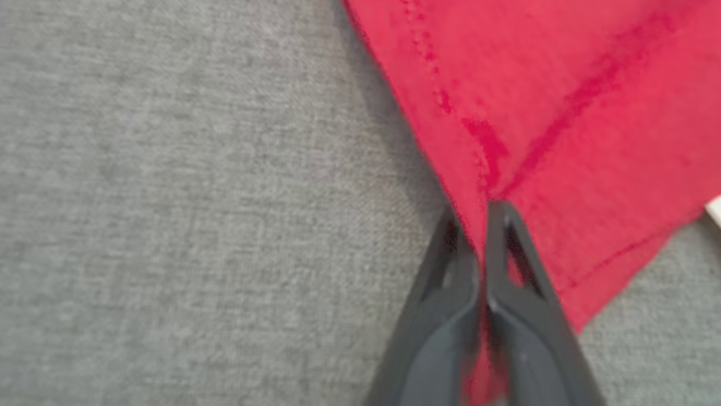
Q: What's the distance from my viewpoint to point [542, 213]? Give it in meters. A rough figure will do.
A: 0.10 m
Q: Straight-line distance, point [661, 377] to point [163, 116]? Give it in meters. A rough figure will do.
A: 0.10 m
Q: Quick check: how far is point [542, 213] from point [395, 235]? Give it in meters. A rough figure will do.
A: 0.03 m
Q: From where this photo was taken, how far away is point [395, 235]? Give it in meters. A rough figure will do.
A: 0.10 m
Q: depth from camera for point [247, 141]
Give it in meters. A rough figure will do.
A: 0.11 m
